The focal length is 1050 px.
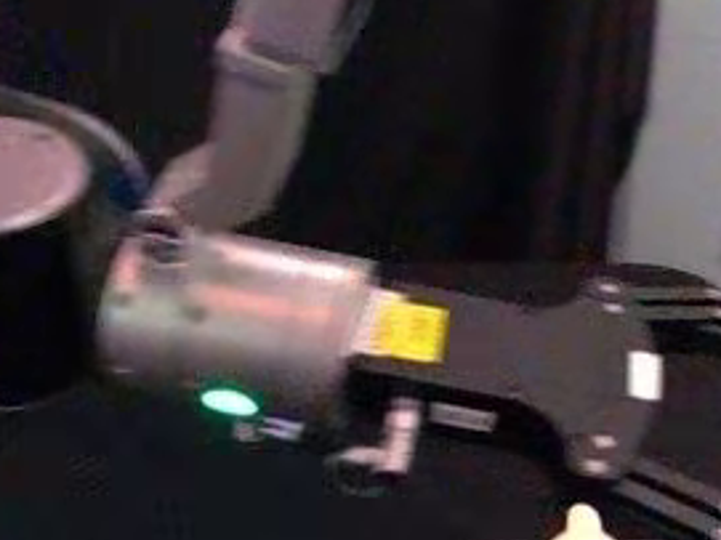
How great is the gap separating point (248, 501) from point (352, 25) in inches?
11.64

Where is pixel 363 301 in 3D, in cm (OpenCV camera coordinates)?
(0.2, 1.0, 33.8)

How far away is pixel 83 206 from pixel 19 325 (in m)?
0.041

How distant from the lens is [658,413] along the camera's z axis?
1.960ft

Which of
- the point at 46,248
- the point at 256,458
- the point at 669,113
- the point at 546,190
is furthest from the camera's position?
the point at 546,190

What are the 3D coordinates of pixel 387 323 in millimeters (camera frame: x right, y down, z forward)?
(9, 17, 339)

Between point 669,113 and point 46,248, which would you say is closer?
point 46,248

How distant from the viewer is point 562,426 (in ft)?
1.018

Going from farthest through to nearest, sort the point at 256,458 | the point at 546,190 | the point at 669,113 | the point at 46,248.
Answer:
the point at 546,190 > the point at 669,113 > the point at 256,458 > the point at 46,248

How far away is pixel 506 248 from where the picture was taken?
0.996m

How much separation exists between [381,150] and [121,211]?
59.2 cm

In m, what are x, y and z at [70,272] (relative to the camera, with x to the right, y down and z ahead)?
(-0.087, 0.001, 0.337)

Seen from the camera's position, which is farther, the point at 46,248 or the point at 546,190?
the point at 546,190

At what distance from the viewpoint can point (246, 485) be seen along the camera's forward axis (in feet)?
1.707

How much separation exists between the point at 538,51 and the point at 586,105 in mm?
66

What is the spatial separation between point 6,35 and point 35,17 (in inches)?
1.01

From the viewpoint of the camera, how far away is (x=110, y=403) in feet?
1.935

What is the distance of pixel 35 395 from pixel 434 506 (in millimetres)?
213

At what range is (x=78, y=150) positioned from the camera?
0.355 meters

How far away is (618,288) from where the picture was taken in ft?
1.176

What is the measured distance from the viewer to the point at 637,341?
0.337m

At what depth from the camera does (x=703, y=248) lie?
0.829 meters
